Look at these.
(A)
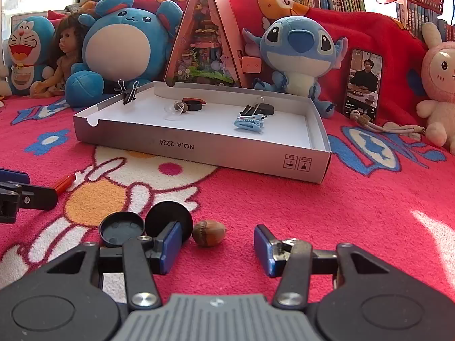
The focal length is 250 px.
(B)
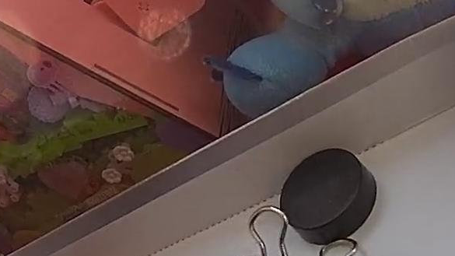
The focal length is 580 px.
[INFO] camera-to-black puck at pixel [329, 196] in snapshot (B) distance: 0.191 m.
